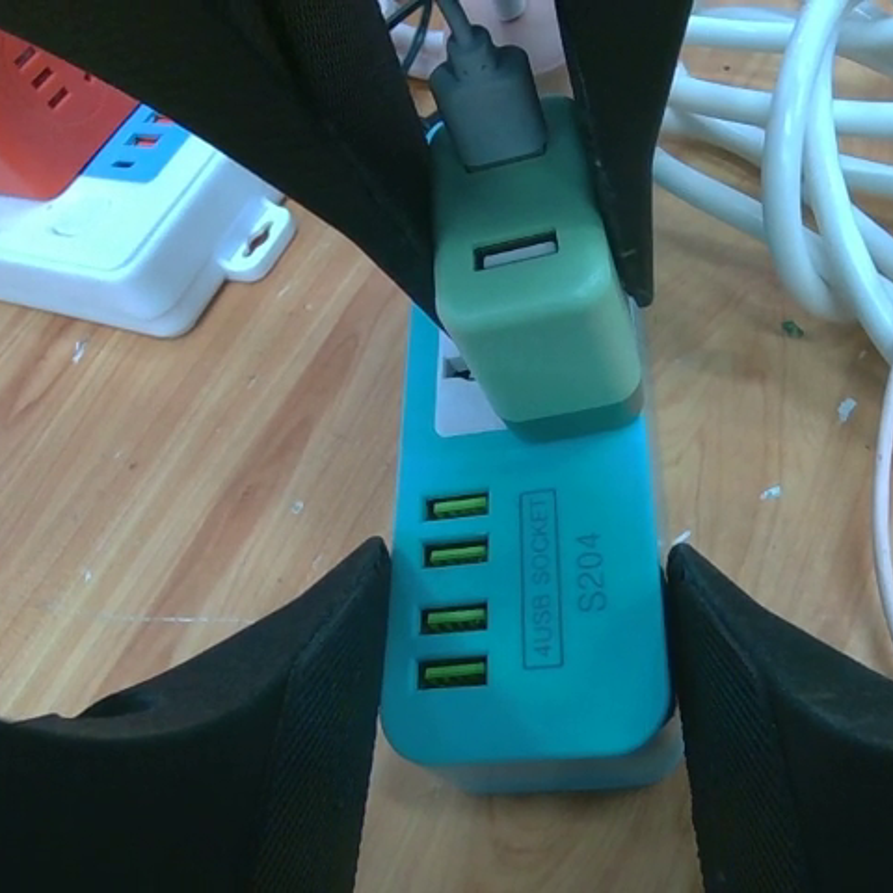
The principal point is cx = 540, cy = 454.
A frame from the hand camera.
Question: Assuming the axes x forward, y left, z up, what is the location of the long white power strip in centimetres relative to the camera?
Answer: (21.3, 11.3, 5.3)

